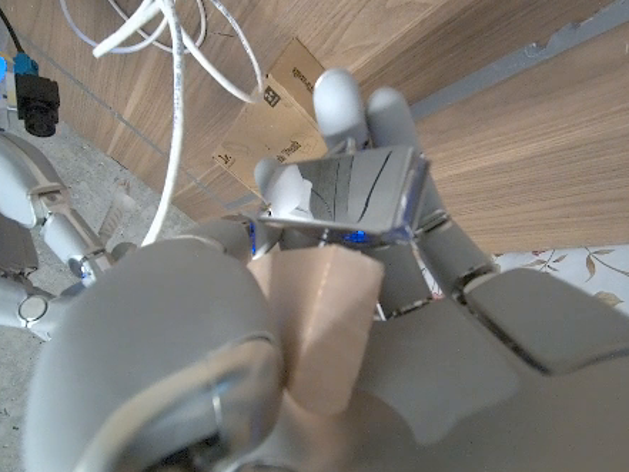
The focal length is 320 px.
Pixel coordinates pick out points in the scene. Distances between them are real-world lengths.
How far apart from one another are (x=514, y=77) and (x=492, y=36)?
4.3 centimetres

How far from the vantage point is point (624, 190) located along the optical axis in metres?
0.33

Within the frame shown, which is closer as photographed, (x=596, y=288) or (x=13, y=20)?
(x=596, y=288)

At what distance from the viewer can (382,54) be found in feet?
1.08

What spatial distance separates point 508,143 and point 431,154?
8.4cm

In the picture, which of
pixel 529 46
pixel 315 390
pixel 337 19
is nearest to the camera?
pixel 315 390

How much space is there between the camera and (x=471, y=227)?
0.47 metres

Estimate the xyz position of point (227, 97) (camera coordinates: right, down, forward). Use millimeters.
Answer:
(-129, -188, 475)

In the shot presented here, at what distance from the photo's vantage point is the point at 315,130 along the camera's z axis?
355 millimetres

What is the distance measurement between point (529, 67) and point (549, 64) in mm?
15

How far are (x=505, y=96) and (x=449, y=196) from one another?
152 mm

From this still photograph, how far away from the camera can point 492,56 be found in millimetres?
289

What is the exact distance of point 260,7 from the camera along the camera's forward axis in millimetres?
346

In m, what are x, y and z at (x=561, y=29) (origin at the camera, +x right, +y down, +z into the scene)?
(0.197, -0.151, 0.254)

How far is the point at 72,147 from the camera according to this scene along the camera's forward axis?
79.1 centimetres

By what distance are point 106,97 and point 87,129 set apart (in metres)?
0.20

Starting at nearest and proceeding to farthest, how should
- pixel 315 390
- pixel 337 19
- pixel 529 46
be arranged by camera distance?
pixel 315 390 → pixel 529 46 → pixel 337 19

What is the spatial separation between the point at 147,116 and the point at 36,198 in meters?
0.49

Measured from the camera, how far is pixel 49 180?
0.617ft

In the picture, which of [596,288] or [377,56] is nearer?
[377,56]

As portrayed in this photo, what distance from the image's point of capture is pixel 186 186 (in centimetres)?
77.8

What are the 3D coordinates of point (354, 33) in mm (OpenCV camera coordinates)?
(40, -188, 324)

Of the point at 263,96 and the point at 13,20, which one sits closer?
the point at 263,96
